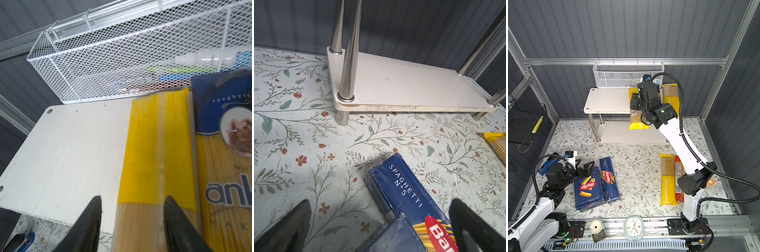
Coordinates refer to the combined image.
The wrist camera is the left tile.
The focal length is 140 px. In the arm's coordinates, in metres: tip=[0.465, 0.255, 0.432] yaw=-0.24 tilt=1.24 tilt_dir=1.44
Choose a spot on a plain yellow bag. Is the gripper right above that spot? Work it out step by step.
Plain yellow bag: at (156, 142)
Spot straight below the gripper: (145, 218)
Gap right in the image ≈ 0.019 m
Gap up in the image ≈ 0.070 m
Image right, in the arm's axes = (cos(yaw), sin(yaw)) = (cos(-0.24), sin(-0.24)) = (0.971, -0.238)
Image up, in the arm's axes = (-sin(yaw), cos(yaw)) = (0.238, 0.971)
Move = gap right × image right + gap up × image up = 0.019 × (0.971, -0.238) + 0.070 × (0.238, 0.971) = (0.035, 0.063) m
Target = tip + move = (0.465, 0.255) + (0.035, 0.063) = (0.500, 0.318) m
Distance to move = √(0.035² + 0.063²) = 0.072 m
Lined up (within 0.02 m)? 0.072 ≥ 0.02, so no
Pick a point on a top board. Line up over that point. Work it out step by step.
Top board: at (69, 153)
Spot straight below the gripper: (145, 218)
Gap right in the image ≈ -0.126 m
Gap up in the image ≈ 0.100 m
Image right, in the arm's axes = (cos(yaw), sin(yaw)) = (cos(-0.24), sin(-0.24)) = (0.971, -0.238)
Image up, in the arm's axes = (-sin(yaw), cos(yaw)) = (0.238, 0.971)
Move = gap right × image right + gap up × image up = -0.126 × (0.971, -0.238) + 0.100 × (0.238, 0.971) = (-0.099, 0.127) m
Target = tip + move = (0.465, 0.255) + (-0.099, 0.127) = (0.366, 0.382) m
Distance to move = √((-0.099)² + 0.127²) = 0.161 m
Lined up before moving (within 0.02 m)? 0.161 ≥ 0.02, so no
